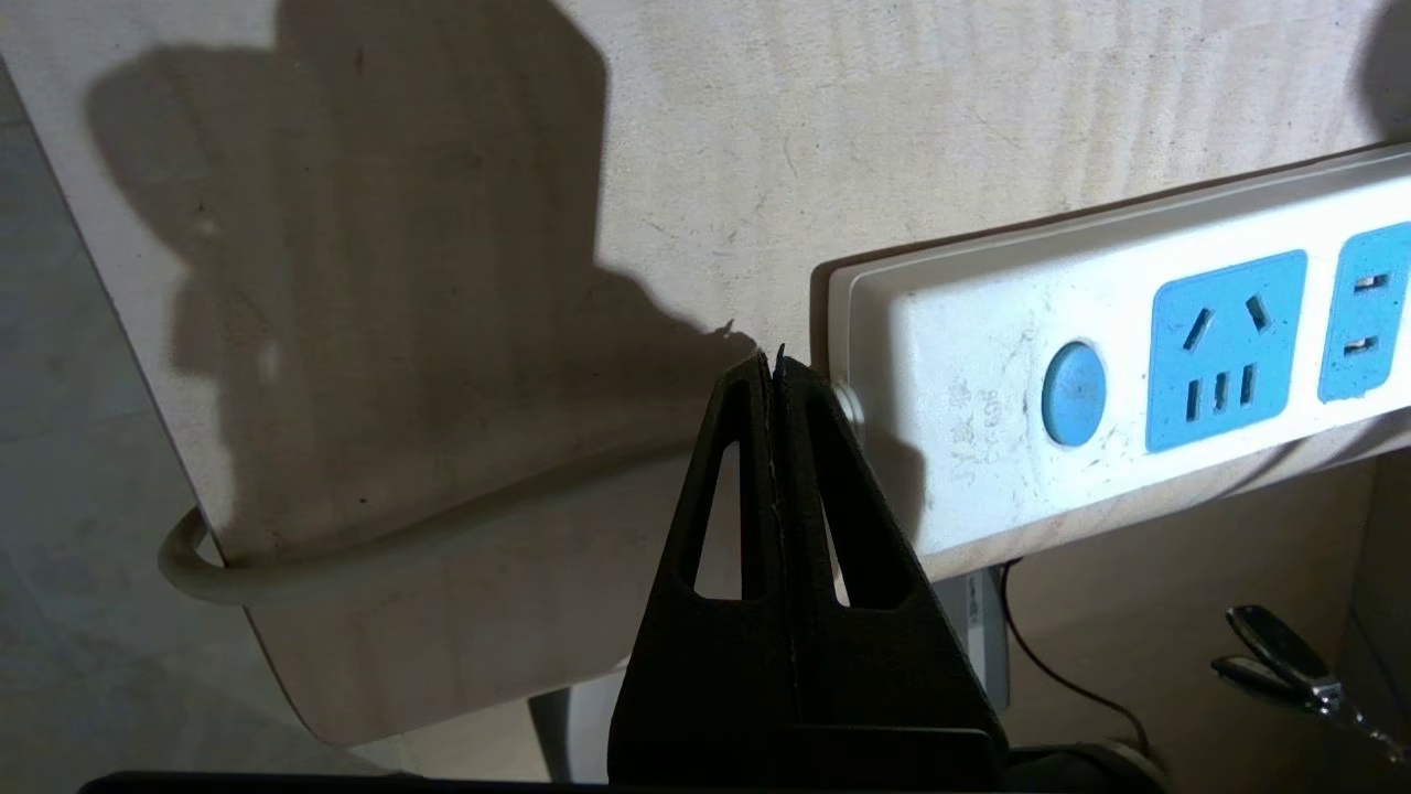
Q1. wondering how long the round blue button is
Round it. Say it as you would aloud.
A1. Two centimetres

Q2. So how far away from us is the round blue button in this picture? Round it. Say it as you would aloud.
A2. Fifteen centimetres

